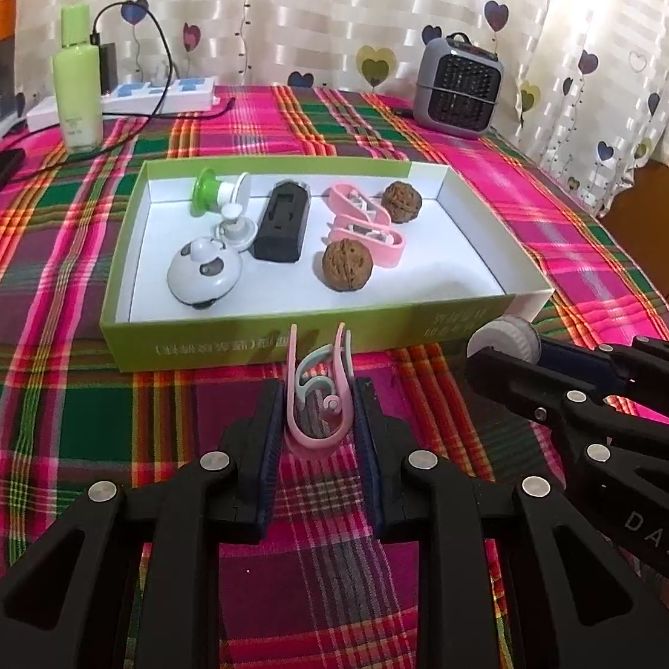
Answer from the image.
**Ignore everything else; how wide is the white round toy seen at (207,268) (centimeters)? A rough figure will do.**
Approximately 4 centimeters.

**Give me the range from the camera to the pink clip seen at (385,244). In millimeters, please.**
Approximately 221 millimeters.

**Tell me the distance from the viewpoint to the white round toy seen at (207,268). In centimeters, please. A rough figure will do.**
Approximately 18 centimeters.

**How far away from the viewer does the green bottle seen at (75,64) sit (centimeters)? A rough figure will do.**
Approximately 24 centimeters.

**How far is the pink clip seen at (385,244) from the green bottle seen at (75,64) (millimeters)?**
Approximately 315 millimeters.

